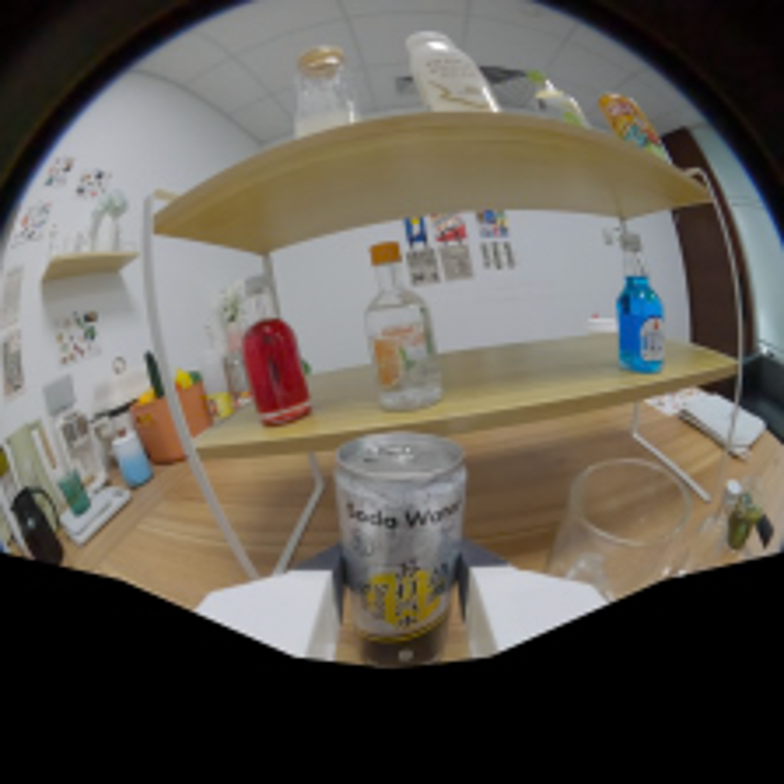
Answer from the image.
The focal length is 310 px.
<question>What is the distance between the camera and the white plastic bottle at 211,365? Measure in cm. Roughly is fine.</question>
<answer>61</answer>
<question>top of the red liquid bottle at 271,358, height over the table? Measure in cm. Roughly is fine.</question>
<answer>25</answer>
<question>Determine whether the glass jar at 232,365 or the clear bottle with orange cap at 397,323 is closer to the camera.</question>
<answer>clear bottle with orange cap</answer>
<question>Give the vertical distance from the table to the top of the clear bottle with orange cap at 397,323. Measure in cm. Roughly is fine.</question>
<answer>25</answer>
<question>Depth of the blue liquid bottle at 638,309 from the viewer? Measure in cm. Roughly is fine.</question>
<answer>15</answer>
